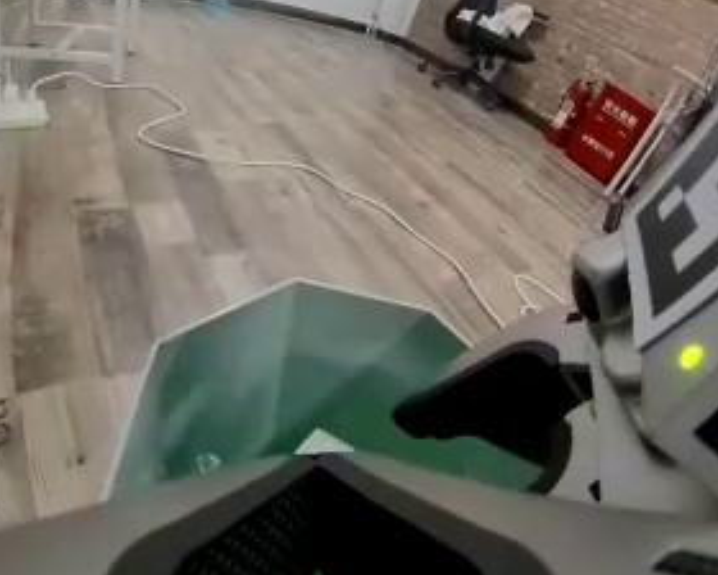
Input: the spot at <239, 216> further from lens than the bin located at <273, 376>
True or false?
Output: true
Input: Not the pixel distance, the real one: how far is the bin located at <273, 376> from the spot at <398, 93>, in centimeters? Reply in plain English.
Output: Measured point to point, the bin located at <273, 376> and the spot at <398, 93> are 181 cm apart.
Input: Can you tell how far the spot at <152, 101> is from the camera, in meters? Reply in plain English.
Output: In camera coordinates, the spot at <152, 101> has a depth of 0.86 m.
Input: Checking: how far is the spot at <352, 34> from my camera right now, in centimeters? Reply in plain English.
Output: The spot at <352, 34> sits 273 cm from the camera.
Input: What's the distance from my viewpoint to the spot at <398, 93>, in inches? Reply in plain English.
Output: The distance between the lens and the spot at <398, 93> is 69 in.
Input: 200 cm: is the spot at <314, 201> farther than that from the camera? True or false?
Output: false
